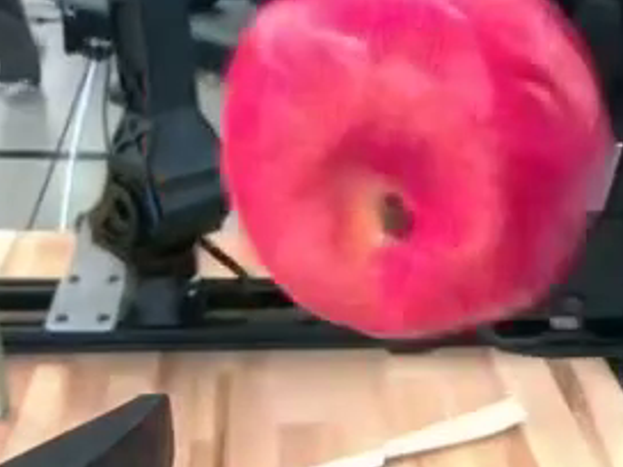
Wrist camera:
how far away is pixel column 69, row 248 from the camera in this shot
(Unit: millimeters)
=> about 678 mm
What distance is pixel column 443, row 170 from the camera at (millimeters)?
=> about 126 mm
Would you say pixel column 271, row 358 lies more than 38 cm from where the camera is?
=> yes
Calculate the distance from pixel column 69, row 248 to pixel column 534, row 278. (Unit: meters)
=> about 0.604 m
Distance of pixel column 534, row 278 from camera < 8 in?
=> yes
